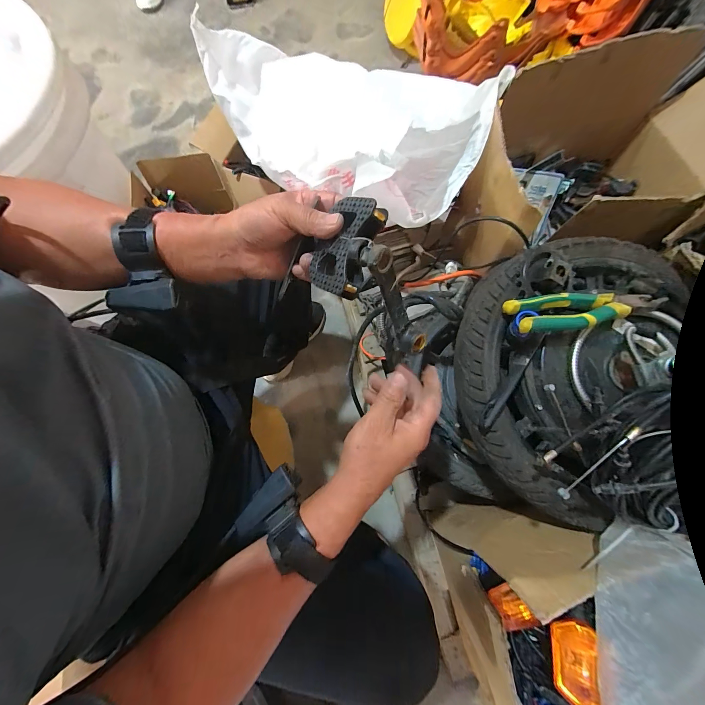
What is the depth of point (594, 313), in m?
0.350
